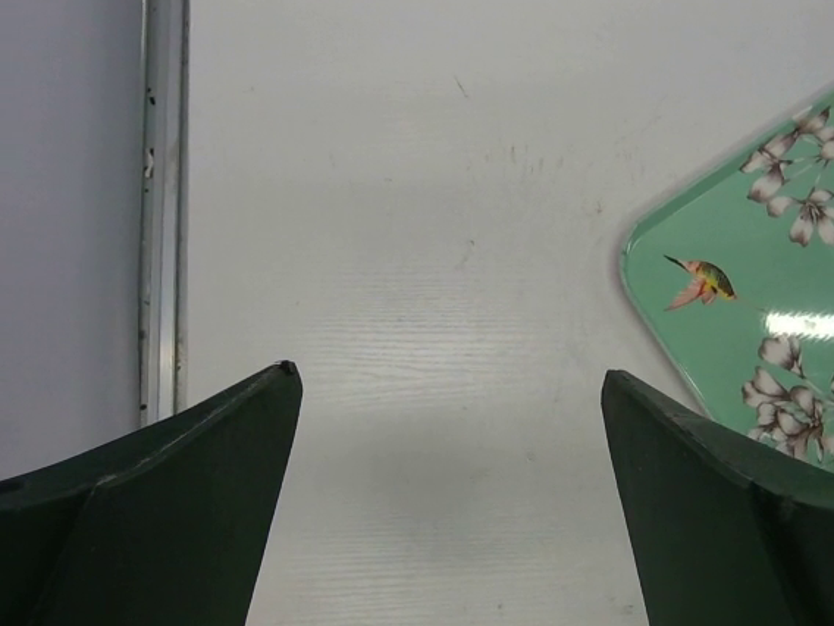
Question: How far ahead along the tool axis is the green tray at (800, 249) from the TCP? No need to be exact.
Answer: Something like 23 cm.

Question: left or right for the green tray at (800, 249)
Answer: Easy: right.

